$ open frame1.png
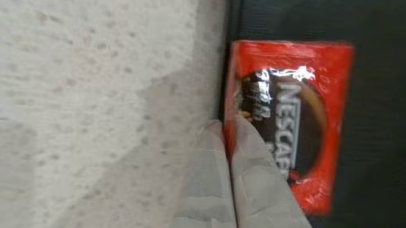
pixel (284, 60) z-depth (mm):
158
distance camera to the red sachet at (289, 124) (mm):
162
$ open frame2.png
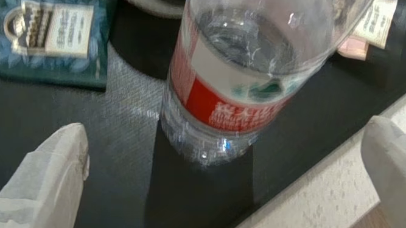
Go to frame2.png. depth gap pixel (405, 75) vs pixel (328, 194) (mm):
47
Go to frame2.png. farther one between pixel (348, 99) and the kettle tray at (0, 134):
pixel (348, 99)
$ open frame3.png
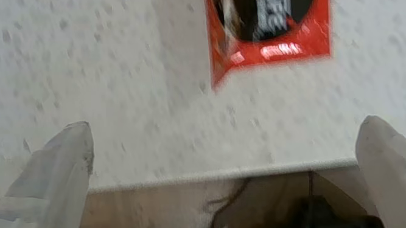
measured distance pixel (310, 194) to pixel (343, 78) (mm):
953
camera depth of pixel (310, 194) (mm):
1074
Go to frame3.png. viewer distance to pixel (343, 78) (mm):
180
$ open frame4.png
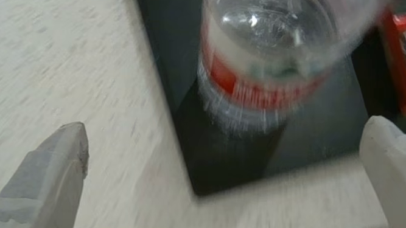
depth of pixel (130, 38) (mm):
288
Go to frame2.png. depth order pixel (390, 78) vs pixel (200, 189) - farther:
pixel (390, 78)
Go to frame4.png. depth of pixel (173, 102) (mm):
268
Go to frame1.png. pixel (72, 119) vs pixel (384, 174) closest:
pixel (72, 119)
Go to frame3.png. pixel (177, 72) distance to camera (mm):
176
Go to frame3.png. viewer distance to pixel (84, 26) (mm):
170
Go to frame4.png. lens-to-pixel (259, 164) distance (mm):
258
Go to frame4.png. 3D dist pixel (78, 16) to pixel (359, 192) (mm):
231
